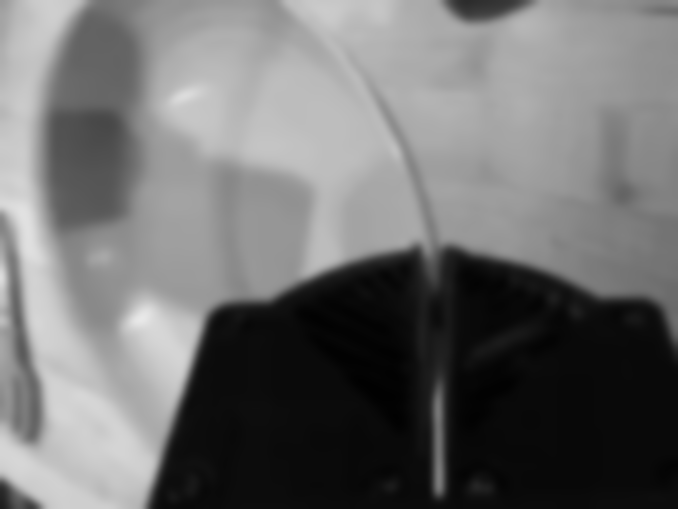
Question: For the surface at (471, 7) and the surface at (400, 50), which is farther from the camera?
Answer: the surface at (400, 50)

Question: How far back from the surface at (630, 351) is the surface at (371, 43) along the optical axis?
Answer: around 32.5 cm

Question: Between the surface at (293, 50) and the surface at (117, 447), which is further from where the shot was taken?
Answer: the surface at (117, 447)

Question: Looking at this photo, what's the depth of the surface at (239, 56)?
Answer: around 22.2 cm

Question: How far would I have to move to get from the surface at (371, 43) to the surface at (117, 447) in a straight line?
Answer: around 41.1 cm

